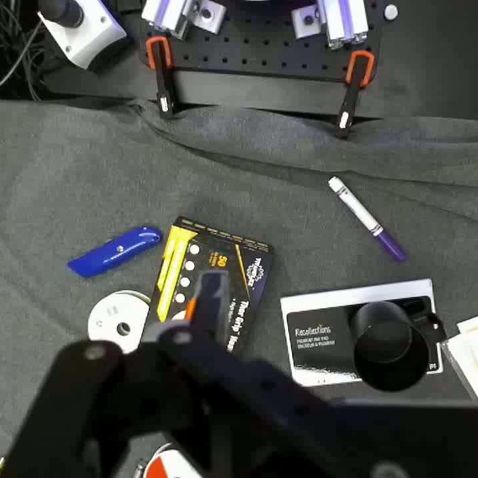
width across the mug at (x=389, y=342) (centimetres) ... 9
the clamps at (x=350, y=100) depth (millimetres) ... 606
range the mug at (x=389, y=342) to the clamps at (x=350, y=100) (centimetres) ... 30
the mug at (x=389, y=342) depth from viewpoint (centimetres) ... 60
